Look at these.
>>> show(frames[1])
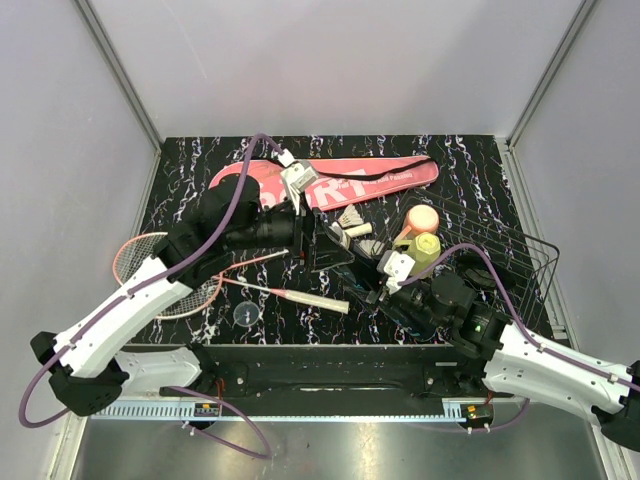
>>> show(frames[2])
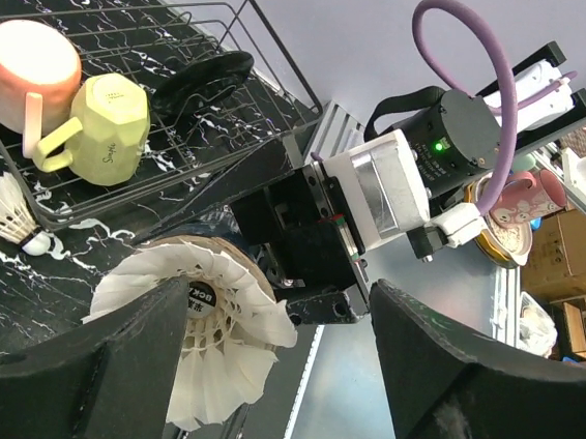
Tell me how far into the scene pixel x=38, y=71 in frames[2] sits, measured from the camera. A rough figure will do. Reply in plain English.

Pixel x=38, y=71 in frames[2] lies at roughly 39 centimeters from the camera.

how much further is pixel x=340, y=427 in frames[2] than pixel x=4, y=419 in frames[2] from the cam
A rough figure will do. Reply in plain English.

The range offset of pixel x=340, y=427 in frames[2] beyond pixel x=4, y=419 in frames[2] is 49 centimeters.

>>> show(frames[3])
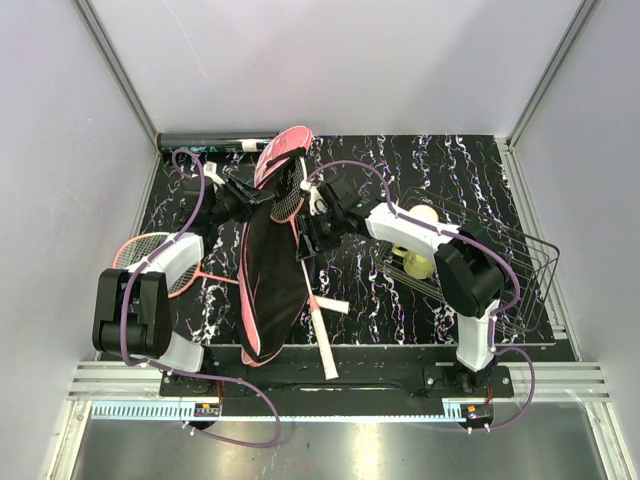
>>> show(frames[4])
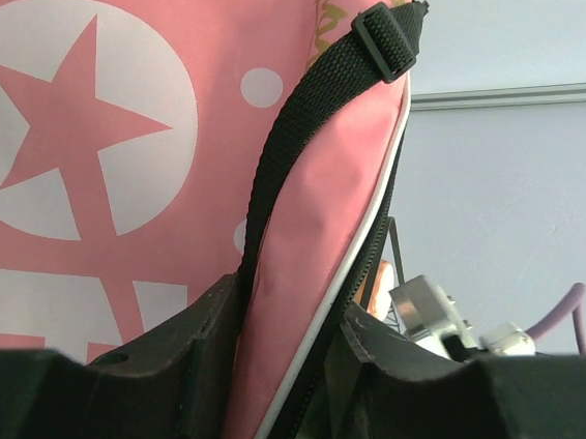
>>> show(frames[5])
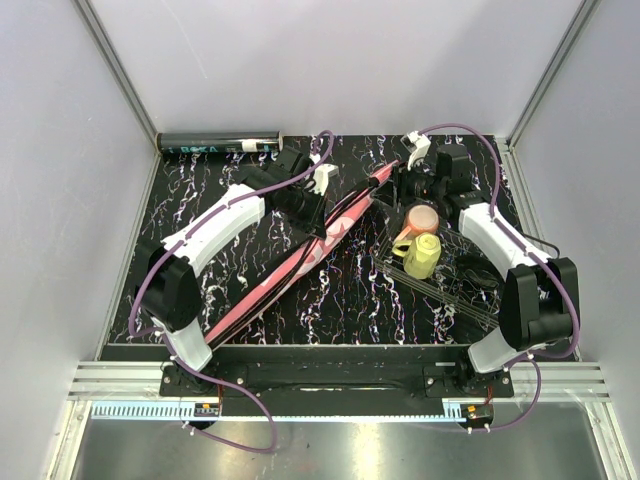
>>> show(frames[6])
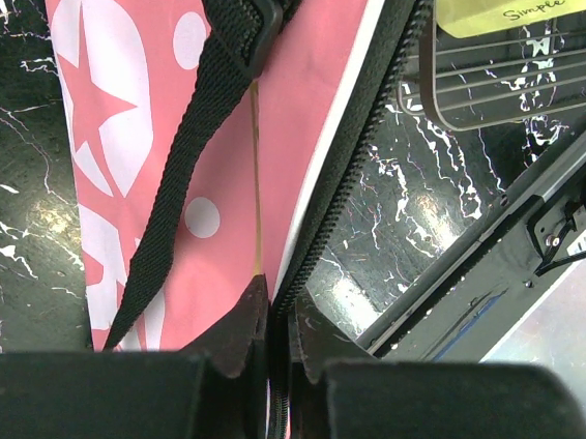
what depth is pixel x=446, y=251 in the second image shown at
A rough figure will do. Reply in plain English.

The scene depth at pixel x=446, y=251 in the second image shown is 82 centimeters.

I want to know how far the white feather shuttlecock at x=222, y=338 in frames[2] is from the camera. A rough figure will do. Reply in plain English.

The white feather shuttlecock at x=222, y=338 in frames[2] has a depth from the camera of 16 centimeters.

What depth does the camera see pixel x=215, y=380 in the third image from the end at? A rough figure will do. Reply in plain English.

Pixel x=215, y=380 in the third image from the end sits 10 centimeters from the camera.

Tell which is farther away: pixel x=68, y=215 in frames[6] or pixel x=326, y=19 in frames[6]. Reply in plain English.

Of the pair pixel x=68, y=215 in frames[6] and pixel x=326, y=19 in frames[6], the one farther out is pixel x=68, y=215 in frames[6].

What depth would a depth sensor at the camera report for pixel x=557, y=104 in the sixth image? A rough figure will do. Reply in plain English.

The photo places pixel x=557, y=104 in the sixth image at a depth of 40 centimeters.

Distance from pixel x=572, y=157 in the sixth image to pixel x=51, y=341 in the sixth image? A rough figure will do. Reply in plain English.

Going straight from pixel x=51, y=341 in the sixth image to pixel x=572, y=157 in the sixth image covers 51 centimeters.

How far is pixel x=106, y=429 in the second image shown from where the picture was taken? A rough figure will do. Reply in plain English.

The z-distance from the camera to pixel x=106, y=429 in the second image shown is 8 centimeters.

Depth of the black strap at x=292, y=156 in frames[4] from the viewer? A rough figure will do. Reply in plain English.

The camera sees the black strap at x=292, y=156 in frames[4] at a depth of 11 centimeters.

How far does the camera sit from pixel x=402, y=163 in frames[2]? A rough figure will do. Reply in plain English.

The distance from the camera to pixel x=402, y=163 in frames[2] is 18 centimeters.

